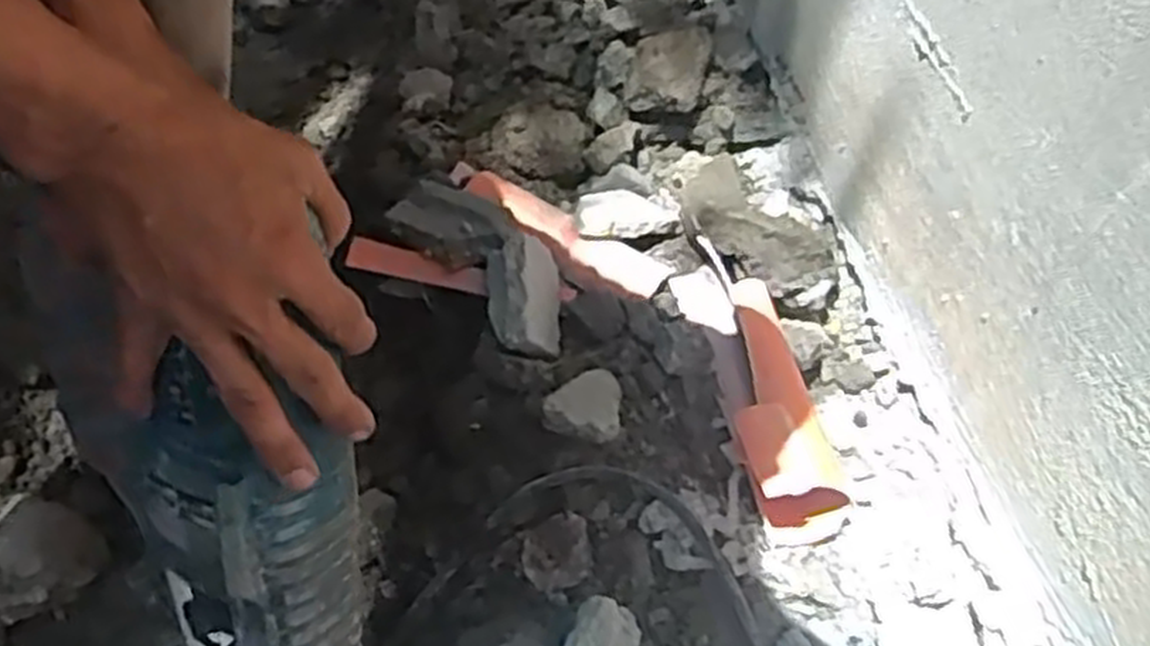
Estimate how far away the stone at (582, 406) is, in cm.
69.6
